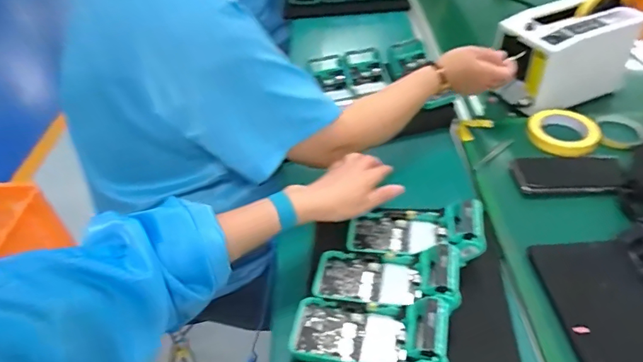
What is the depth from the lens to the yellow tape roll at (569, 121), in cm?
75.1
